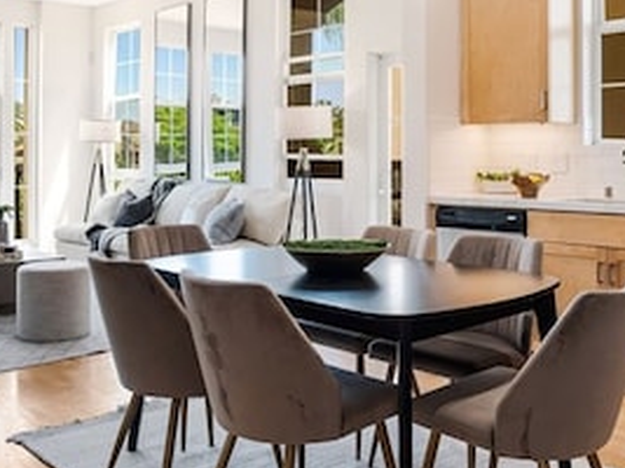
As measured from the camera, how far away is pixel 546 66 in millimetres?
4316

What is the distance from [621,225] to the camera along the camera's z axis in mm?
3755

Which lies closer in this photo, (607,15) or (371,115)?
(607,15)

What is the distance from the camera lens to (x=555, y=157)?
4656 millimetres

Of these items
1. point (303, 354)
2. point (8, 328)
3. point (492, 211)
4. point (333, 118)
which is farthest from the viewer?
point (333, 118)

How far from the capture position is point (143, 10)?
28.0 feet

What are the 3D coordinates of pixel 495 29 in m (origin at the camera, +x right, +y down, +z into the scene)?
(1.10, -1.24, 4.50)

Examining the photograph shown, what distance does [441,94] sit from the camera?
458 centimetres

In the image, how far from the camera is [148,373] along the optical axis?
2.66 metres

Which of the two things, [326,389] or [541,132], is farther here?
[541,132]

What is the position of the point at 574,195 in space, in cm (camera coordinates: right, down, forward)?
(158, -24, 459)

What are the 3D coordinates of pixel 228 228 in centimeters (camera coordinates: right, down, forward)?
(-67, -6, 624)

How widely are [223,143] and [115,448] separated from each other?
4.99 m

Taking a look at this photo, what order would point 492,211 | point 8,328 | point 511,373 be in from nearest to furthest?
point 511,373 < point 492,211 < point 8,328

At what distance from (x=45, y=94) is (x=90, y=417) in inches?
252

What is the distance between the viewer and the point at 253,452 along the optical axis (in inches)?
125

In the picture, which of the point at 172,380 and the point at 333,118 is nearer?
the point at 172,380

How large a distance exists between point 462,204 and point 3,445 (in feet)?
8.53

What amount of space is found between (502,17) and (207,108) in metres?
3.90

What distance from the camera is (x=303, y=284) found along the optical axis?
98.8 inches

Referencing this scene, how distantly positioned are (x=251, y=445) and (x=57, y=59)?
719cm

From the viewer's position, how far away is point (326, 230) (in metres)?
6.45

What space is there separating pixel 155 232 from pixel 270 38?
3.85m
